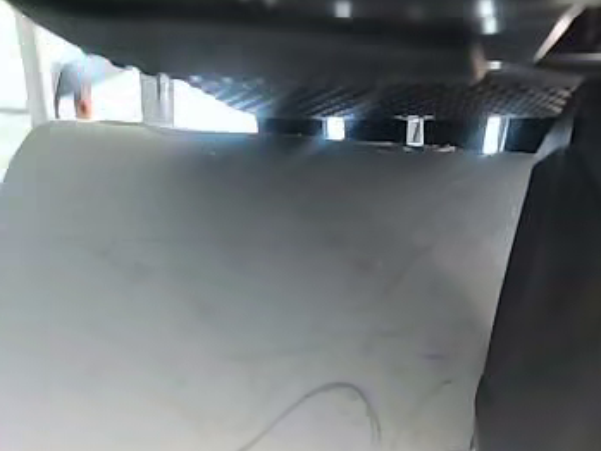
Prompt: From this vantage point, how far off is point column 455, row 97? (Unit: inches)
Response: 2.8 inches

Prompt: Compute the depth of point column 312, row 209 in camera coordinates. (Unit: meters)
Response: 0.077 meters

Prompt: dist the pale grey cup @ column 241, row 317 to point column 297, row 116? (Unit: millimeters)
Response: 35 millimeters

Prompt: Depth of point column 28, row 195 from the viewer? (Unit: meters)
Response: 0.081 meters

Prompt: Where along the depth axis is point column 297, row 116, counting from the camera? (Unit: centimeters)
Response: 8.9 centimeters

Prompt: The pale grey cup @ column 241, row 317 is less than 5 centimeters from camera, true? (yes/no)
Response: no

